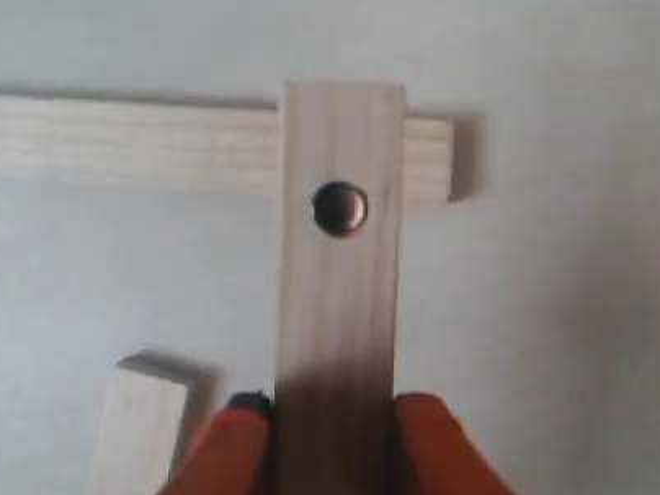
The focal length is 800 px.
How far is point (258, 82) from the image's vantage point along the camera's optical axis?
0.17 metres

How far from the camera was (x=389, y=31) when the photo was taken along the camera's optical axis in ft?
0.55

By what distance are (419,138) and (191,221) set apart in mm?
53

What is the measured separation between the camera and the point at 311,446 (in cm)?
10.3

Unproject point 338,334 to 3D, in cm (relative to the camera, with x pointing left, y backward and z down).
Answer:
(-0.1, -10.7, 1.2)

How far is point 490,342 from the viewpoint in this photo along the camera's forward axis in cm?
17.0

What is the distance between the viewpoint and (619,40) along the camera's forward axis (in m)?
0.16

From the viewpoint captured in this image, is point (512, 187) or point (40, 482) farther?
point (40, 482)

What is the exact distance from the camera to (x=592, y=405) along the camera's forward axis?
16.8cm

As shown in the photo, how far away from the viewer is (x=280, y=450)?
3.80 inches

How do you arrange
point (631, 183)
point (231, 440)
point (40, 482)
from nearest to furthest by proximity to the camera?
point (231, 440) → point (631, 183) → point (40, 482)

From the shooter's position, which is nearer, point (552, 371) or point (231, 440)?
point (231, 440)

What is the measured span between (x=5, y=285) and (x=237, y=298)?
0.179 feet

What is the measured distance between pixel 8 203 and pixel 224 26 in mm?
64

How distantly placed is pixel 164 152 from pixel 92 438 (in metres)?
0.07

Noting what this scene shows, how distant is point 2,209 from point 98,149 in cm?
2.7

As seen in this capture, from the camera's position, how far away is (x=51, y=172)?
18.1cm

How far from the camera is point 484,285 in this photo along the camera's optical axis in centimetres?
16.9

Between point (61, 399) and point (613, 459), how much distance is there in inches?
4.82

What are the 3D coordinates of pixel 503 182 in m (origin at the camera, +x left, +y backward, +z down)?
(-0.036, -0.166, -0.014)

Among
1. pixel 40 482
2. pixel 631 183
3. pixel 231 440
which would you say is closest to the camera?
pixel 231 440

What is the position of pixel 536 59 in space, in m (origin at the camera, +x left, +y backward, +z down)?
(-0.042, -0.163, -0.038)

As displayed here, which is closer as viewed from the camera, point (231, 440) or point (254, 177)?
point (231, 440)
